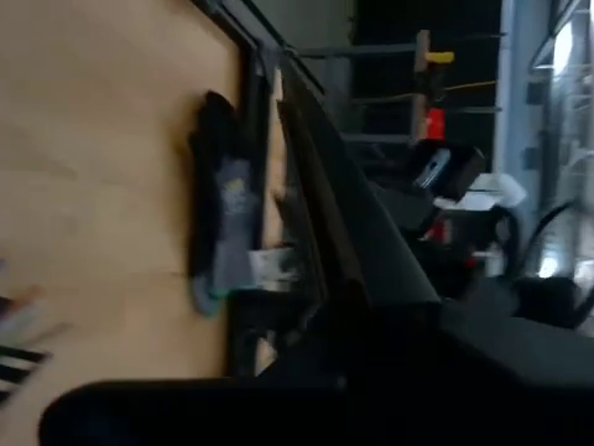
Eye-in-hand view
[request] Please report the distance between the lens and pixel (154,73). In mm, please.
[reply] Approximately 404mm.
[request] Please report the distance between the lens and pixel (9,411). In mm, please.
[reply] Approximately 275mm.
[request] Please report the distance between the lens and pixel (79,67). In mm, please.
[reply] Approximately 322mm.
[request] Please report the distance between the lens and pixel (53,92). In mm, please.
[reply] Approximately 303mm.
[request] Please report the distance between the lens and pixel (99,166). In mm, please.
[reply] Approximately 343mm.
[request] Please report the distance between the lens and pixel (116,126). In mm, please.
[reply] Approximately 360mm.
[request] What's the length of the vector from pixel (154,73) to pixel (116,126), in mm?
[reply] Straight line: 78mm.
